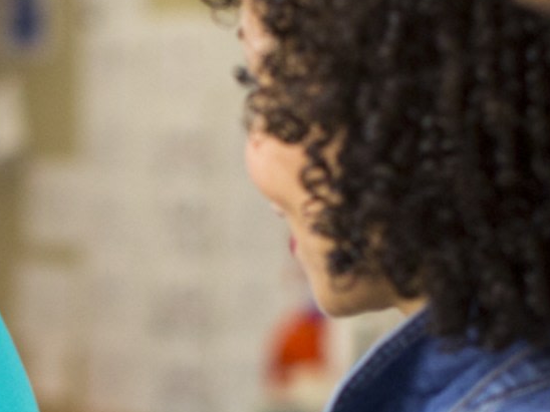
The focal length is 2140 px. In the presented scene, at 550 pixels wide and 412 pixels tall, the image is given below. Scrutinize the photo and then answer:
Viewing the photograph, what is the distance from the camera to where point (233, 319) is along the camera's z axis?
24.6 ft

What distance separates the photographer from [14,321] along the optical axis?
28.4 ft

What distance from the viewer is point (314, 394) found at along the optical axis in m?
6.11

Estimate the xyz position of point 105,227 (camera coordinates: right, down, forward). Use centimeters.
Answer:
(-64, 8, 811)

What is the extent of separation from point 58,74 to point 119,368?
117 centimetres

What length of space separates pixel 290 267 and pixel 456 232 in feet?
19.7

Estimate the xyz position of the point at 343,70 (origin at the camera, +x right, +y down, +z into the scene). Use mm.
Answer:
(32, -65, 1050)

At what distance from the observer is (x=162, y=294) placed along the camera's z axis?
7823mm

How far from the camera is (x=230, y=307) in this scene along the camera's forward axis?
7.50m

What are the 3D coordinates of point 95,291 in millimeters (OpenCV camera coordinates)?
(-684, 327, 8207)

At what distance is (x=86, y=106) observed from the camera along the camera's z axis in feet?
26.6

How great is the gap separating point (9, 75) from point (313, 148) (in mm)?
7591

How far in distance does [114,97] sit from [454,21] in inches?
273

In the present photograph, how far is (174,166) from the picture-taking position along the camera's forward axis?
770cm

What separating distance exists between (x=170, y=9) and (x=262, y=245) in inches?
36.2

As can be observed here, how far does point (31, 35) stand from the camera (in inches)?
331

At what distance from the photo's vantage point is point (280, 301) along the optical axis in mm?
7227

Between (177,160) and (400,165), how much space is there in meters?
6.65
